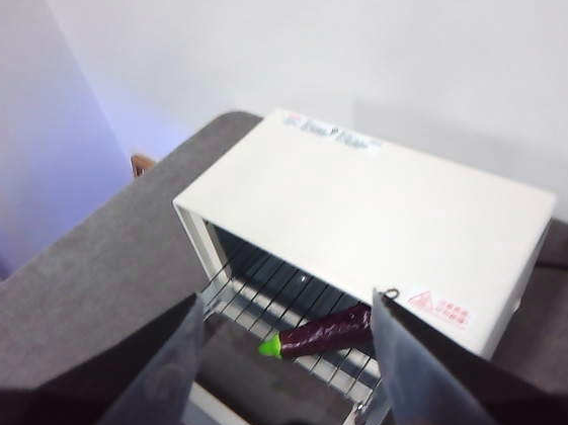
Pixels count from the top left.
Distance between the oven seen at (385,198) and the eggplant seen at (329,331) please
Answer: around 6.0 inches
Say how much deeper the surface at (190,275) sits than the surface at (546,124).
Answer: around 5.1 inches
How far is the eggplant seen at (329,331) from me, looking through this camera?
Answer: around 18.9 inches
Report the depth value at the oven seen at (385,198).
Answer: around 18.8 inches
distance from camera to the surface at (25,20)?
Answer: around 44.1 inches
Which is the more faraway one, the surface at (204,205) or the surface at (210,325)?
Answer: the surface at (210,325)
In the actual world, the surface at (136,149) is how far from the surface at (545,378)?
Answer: around 49.8 inches
